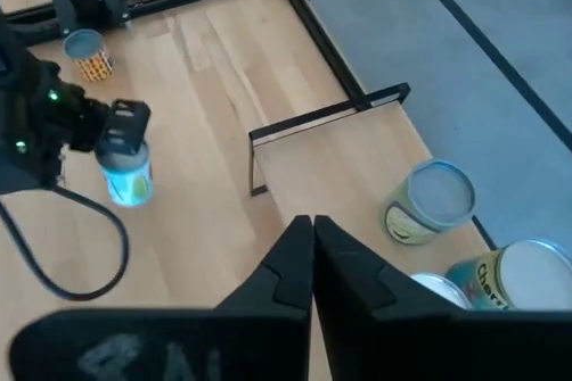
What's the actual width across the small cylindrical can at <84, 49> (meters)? 0.052 meters.
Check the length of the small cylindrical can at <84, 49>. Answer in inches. 3.3 inches.
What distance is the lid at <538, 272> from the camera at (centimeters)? 28.8 centimeters.
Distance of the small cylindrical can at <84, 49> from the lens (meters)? 0.604 meters.
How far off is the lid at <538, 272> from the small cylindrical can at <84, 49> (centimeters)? 66.8 centimeters.
